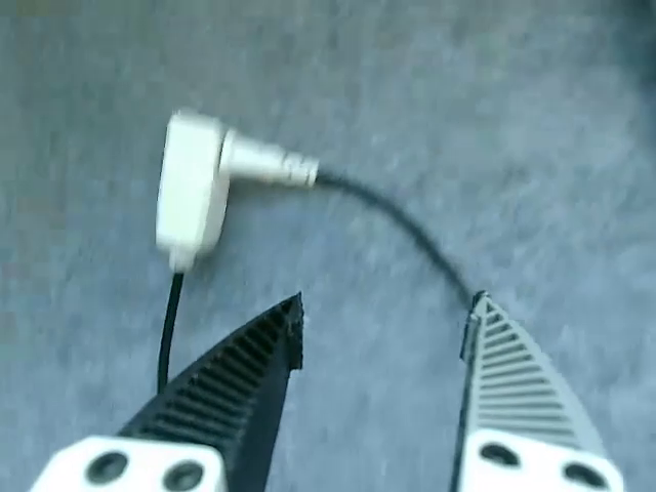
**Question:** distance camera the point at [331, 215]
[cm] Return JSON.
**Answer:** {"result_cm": 19.6}

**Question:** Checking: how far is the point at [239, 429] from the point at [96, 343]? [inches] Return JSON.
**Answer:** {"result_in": 6.8}

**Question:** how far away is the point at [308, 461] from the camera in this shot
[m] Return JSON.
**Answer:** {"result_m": 0.202}

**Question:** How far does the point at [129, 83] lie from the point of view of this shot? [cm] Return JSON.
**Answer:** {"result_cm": 21.6}

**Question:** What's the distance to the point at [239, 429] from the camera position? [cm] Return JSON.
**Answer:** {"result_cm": 8.5}

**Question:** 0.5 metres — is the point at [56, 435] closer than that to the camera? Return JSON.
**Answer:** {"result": true}

